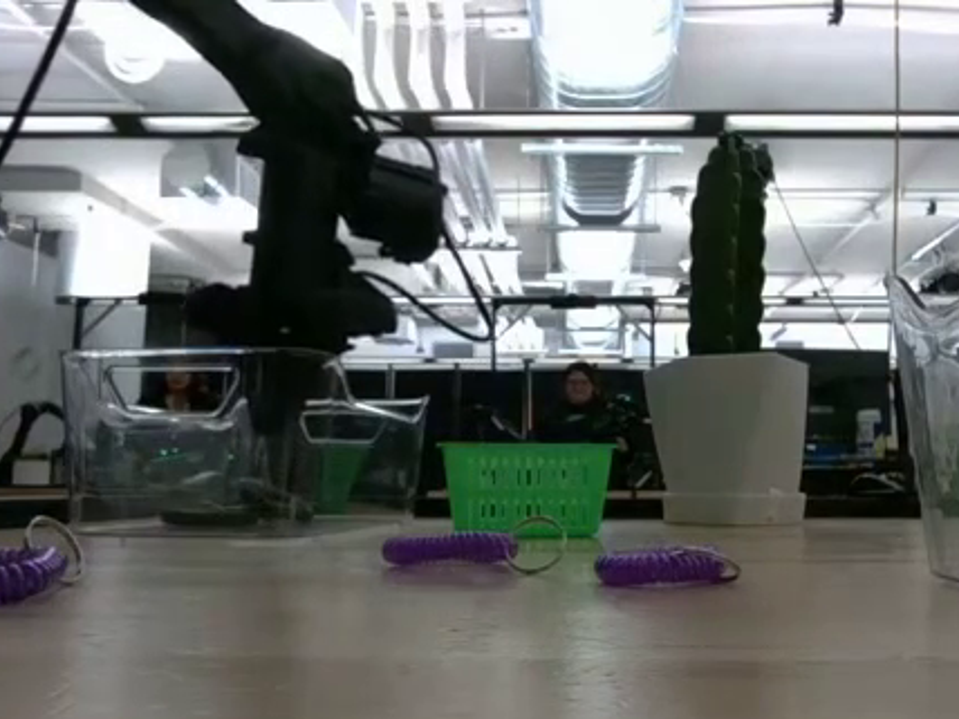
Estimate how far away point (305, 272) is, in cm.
52.4
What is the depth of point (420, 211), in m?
0.57
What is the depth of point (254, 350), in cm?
54.2
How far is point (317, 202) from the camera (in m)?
0.53
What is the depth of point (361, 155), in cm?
56.1
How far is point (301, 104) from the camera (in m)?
0.53
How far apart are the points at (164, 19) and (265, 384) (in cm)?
26.2
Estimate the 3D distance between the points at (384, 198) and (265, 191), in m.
0.08
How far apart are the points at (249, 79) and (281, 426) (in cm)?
24.9
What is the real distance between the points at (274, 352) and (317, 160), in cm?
14.4
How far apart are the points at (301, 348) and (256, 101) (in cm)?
18.9
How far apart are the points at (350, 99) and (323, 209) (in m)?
0.08
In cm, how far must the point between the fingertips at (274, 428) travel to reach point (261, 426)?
1.3
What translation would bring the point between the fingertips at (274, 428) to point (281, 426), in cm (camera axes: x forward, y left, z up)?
-1.4, -1.1, 0.2
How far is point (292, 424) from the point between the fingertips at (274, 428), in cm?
1.8
